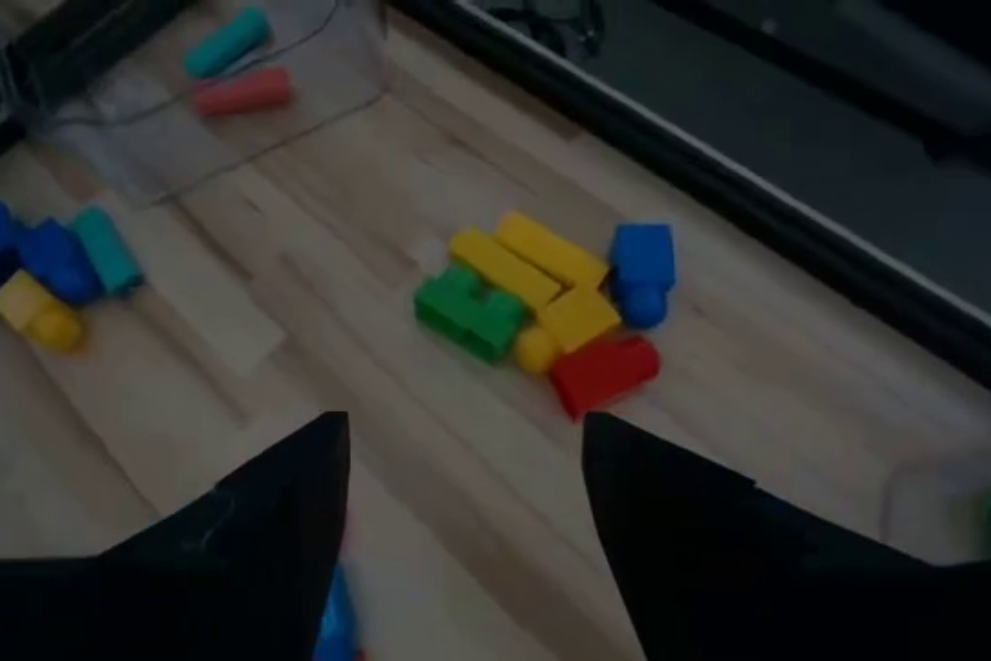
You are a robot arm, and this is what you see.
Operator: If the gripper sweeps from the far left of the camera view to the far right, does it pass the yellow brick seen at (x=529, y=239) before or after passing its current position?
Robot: after
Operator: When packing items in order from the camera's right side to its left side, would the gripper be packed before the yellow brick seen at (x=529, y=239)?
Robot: no
